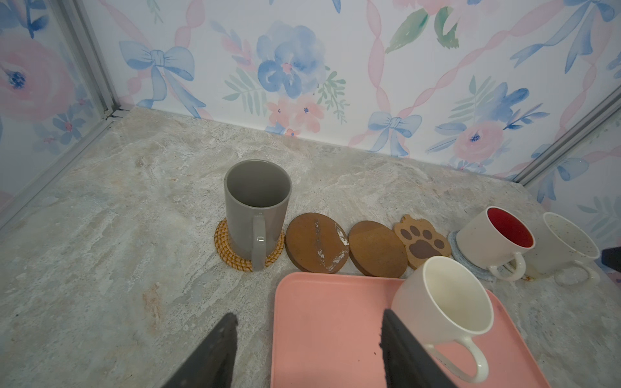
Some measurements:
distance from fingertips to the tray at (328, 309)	23.1 cm
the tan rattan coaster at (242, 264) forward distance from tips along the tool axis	18.1 cm
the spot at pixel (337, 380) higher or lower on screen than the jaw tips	lower
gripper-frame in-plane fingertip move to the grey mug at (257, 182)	left: 6.3 cm; down: 2.9 cm
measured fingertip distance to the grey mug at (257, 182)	23.0 cm
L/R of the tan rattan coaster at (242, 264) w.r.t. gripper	left
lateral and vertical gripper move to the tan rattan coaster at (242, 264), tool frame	left: 8.8 cm; down: 13.2 cm
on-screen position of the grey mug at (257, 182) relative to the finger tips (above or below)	above
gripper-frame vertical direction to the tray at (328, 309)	down
